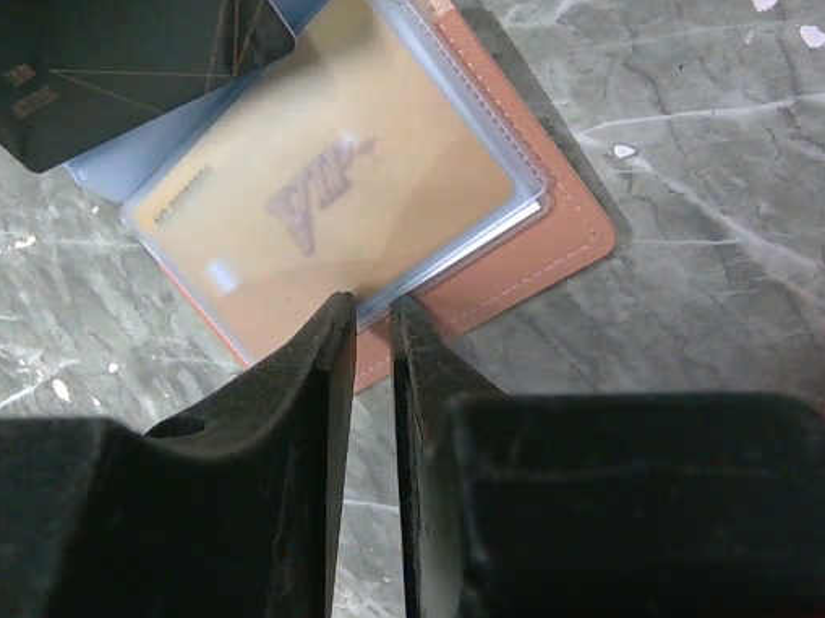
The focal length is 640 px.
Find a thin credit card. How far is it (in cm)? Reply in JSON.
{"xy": [344, 171], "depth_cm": 14.1}
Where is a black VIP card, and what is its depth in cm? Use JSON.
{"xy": [102, 5], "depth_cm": 11.7}
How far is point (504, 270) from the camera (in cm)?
14.1
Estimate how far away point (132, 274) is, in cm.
18.7
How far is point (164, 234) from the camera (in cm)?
16.5
